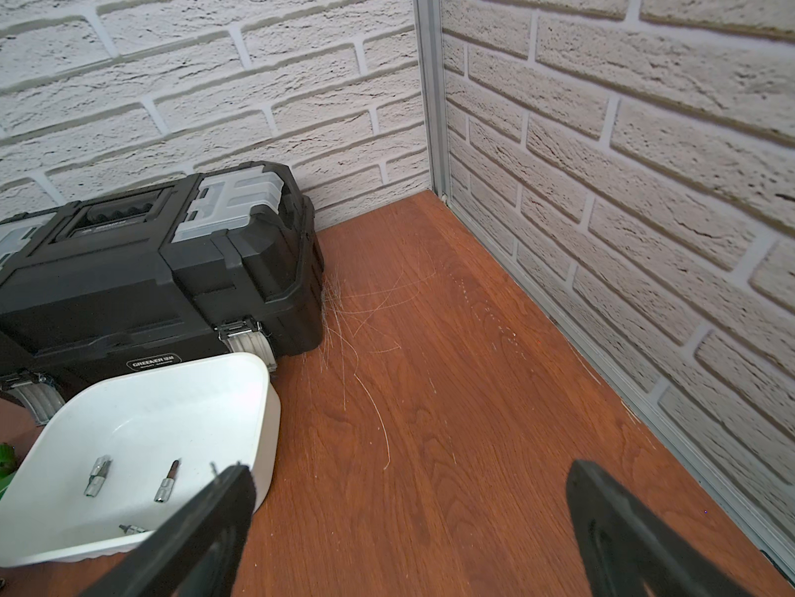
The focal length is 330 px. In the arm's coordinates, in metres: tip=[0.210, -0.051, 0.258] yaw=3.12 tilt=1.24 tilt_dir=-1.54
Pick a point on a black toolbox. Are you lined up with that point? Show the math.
Black toolbox: pixel (99, 289)
Spot straight below the gripper: (456, 591)
Gap right in the image ≈ -0.327 m
Gap up in the image ≈ 0.200 m
Image right, in the arm's axes = (cos(yaw), sin(yaw)) = (cos(3.12), sin(3.12)) = (-1.000, 0.022)
Image up, in the arm's axes = (-sin(yaw), cos(yaw)) = (-0.022, -1.000)
Move = gap right * image right + gap up * image up = -0.327 * (-1.000, 0.022) + 0.200 * (-0.022, -1.000) = (0.323, -0.207) m
New position = tip + move = (0.210, -0.051) + (0.323, -0.207) = (0.533, -0.258) m
Distance to move = sqrt(0.323^2 + (-0.207)^2) = 0.384 m
Lined up (within 0.02 m)? 0.384 >= 0.02, so no
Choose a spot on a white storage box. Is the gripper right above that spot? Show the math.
White storage box: pixel (195, 413)
Spot straight below the gripper: (456, 591)
Gap right in the image ≈ -0.300 m
Gap up in the image ≈ 0.154 m
Image right, in the arm's axes = (cos(yaw), sin(yaw)) = (cos(3.12), sin(3.12)) = (-1.000, 0.022)
Image up, in the arm's axes = (-sin(yaw), cos(yaw)) = (-0.022, -1.000)
Move = gap right * image right + gap up * image up = -0.300 * (-1.000, 0.022) + 0.154 * (-0.022, -1.000) = (0.297, -0.161) m
New position = tip + move = (0.210, -0.051) + (0.297, -0.161) = (0.507, -0.212) m
Distance to move = sqrt(0.297^2 + (-0.161)^2) = 0.338 m
Lined up (within 0.02 m)? 0.338 >= 0.02, so no
